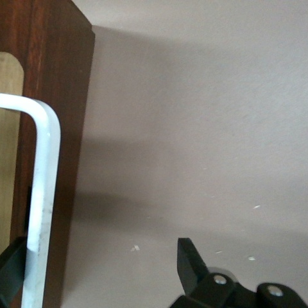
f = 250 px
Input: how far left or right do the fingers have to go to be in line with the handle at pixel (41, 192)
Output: left 30 millimeters
